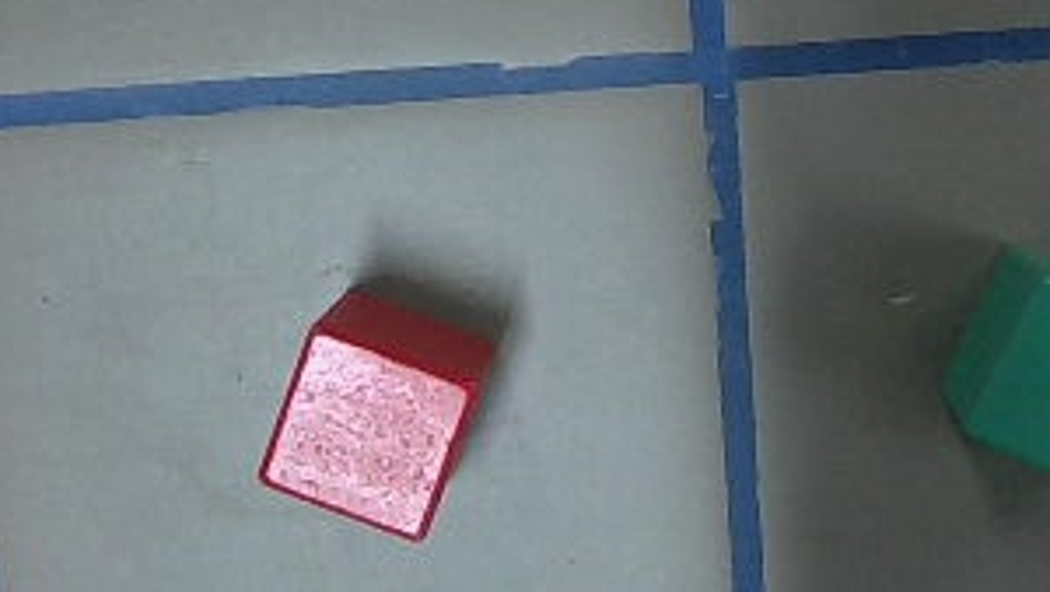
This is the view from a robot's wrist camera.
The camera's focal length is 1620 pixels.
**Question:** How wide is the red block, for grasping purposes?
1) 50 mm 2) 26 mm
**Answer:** 1

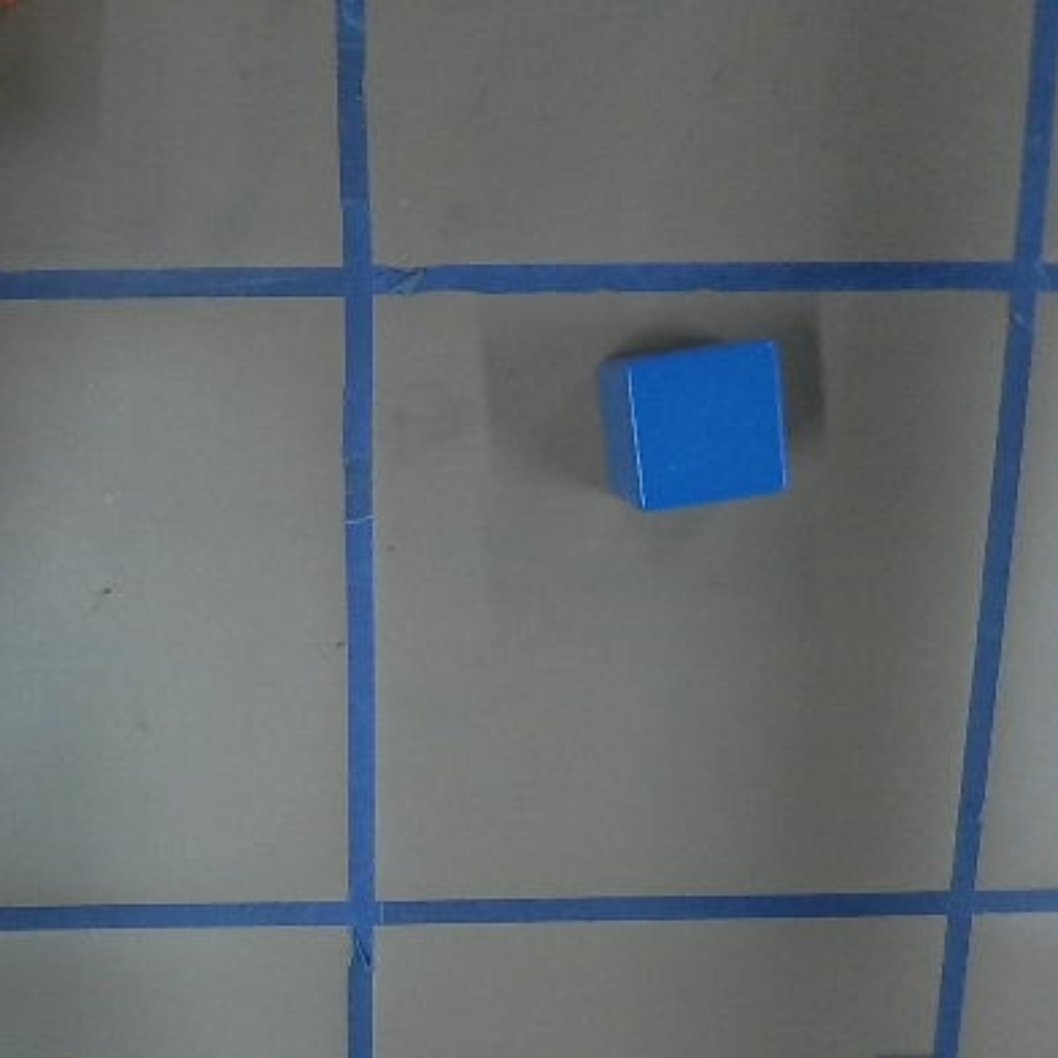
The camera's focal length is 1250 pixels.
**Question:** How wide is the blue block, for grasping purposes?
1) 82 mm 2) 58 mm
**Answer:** 2

